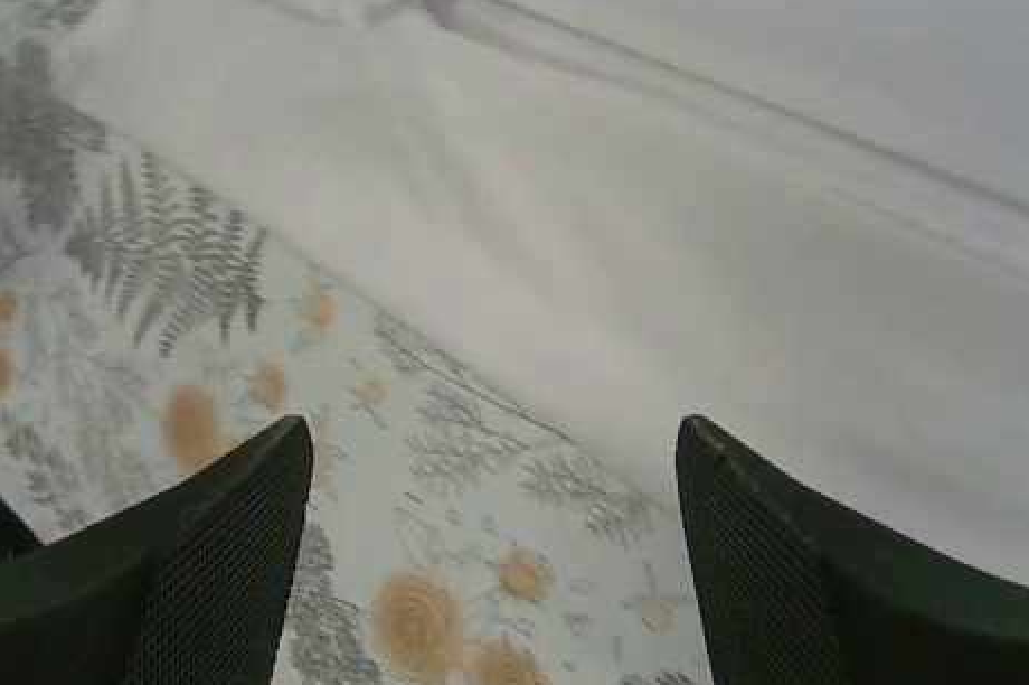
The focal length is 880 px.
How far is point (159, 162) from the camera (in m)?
0.408
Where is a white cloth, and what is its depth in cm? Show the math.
Location: (645, 247)
Edge pixels: (573, 438), (750, 101)
Apparent size = sqrt((750 - 573)**2 + (438 - 101)**2) = 381 px
Real size ~ 11.6 cm
Depth = focal length * real size / apparent size = 880 * 11.6 / 381 = 26.8 cm
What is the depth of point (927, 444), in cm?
22.5
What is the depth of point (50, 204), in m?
0.462
